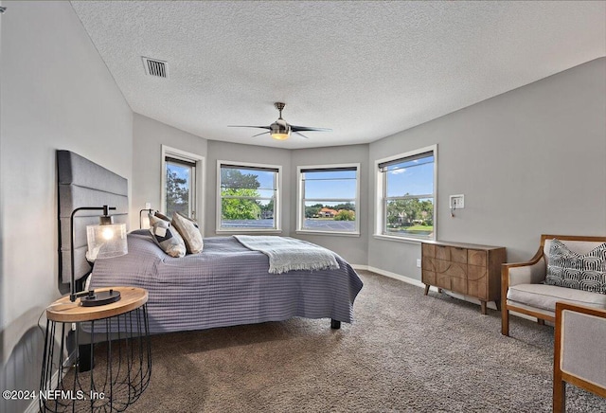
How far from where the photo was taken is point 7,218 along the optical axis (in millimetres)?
1354

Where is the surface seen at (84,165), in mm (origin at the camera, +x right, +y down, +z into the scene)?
(-1540, -291, 2102)

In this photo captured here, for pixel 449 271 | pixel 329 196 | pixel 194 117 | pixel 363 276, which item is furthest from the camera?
pixel 329 196

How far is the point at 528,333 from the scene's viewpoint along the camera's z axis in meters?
2.70

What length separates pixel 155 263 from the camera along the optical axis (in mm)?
2193

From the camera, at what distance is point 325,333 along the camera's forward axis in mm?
2662

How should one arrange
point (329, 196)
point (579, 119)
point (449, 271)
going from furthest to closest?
point (329, 196)
point (449, 271)
point (579, 119)

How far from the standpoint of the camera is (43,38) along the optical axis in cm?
167

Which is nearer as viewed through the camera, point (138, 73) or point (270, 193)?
point (138, 73)

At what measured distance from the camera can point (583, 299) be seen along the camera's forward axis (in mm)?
2172

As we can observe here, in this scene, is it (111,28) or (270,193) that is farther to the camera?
(270,193)

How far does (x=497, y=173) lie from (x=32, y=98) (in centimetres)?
416

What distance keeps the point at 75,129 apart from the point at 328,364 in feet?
8.04

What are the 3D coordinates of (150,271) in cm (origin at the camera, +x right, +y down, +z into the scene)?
(-111, 47, 216)

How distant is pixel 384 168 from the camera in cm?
541

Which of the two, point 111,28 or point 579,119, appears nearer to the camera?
point 111,28

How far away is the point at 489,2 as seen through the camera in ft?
6.29

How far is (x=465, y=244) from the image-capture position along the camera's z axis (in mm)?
3623

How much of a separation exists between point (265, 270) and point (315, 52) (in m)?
1.89

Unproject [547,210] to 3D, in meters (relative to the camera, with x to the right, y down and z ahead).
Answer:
(2.46, 0.04, 2.99)

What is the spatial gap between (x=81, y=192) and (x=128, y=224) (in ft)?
6.06

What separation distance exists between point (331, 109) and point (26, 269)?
3380 millimetres

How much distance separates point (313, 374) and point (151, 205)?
3.41m
